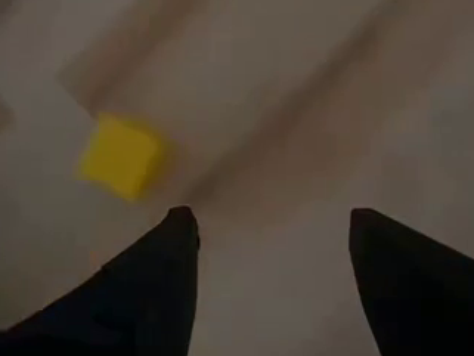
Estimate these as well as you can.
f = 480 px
Relative to the jaws, the side-to-side position of the yellow cube at (121, 157) is 0.063 m left.
The forward distance from the fingertips along the tool axis to the yellow cube at (121, 157) is 0.107 m.
